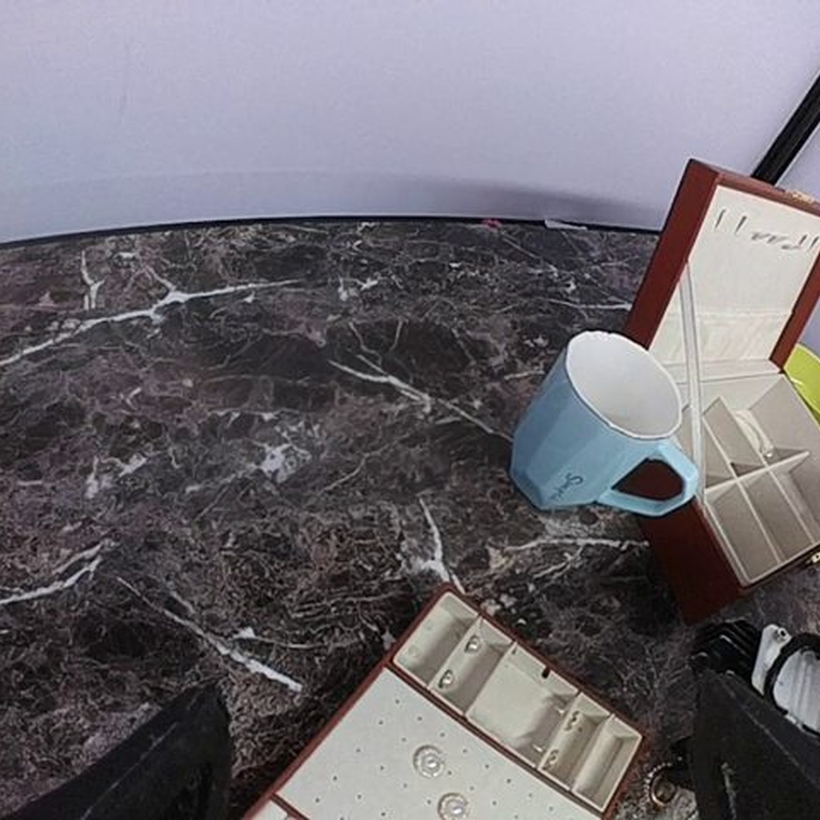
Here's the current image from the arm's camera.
Q1. Suppose the blue mug gets bumped rightward in the photo. Does that move it toward the centre?
A1. no

Q2. With the camera turning rightward, would whatever is at the centre of the current view leave the shot earlier or later than the blue mug?
A2. earlier

